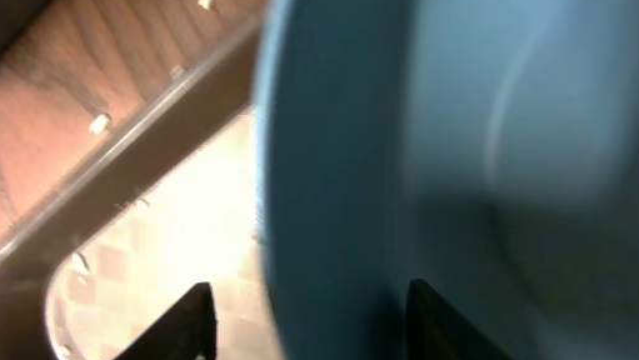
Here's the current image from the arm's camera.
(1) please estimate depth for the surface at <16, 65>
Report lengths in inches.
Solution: The depth is 5.1 inches.
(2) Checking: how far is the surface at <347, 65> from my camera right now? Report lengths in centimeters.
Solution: About 7.2 centimeters from the camera.
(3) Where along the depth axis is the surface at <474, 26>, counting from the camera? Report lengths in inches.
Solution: The depth is 3.5 inches.
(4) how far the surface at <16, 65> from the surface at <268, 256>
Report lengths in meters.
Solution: roughly 0.119 meters
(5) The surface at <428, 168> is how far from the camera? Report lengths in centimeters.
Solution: About 9.5 centimeters from the camera.
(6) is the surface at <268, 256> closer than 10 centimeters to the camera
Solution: Yes.
